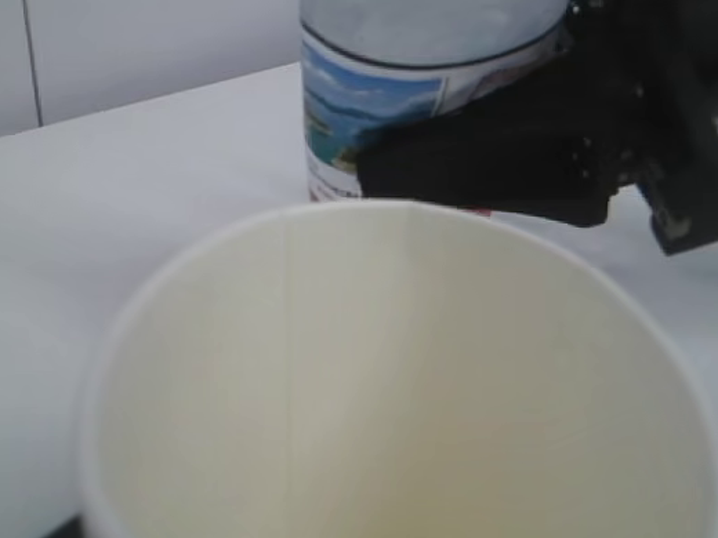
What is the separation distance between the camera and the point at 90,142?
1.276 ft

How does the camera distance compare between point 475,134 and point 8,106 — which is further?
point 8,106

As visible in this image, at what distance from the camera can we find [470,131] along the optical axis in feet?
0.61

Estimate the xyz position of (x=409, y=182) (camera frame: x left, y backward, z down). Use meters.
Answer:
(-0.014, -0.193, -0.025)

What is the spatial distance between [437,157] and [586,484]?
114 mm

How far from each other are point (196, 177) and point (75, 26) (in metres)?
0.14

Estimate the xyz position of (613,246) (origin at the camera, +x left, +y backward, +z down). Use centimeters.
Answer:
(-13.1, -34.9, -1.2)

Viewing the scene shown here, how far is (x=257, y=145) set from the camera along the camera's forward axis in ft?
1.37

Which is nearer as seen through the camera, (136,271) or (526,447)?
(526,447)

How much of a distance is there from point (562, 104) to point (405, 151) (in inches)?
1.74

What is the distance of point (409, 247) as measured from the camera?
0.11 m

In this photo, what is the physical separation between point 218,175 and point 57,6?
0.483ft

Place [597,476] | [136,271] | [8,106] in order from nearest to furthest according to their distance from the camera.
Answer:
[597,476]
[136,271]
[8,106]

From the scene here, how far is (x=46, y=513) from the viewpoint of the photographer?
0.565 feet

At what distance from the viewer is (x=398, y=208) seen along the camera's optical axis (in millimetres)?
104

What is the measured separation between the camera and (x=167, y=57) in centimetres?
48.9

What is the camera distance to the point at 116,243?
0.966ft

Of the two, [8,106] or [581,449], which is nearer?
[581,449]

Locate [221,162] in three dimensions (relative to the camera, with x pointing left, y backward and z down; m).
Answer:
(0.078, -0.388, -0.061)

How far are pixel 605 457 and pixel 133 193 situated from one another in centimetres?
29.3

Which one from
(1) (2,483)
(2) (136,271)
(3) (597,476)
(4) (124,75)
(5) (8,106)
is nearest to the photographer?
(3) (597,476)

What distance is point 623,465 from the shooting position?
0.09m

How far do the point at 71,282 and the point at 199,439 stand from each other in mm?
185
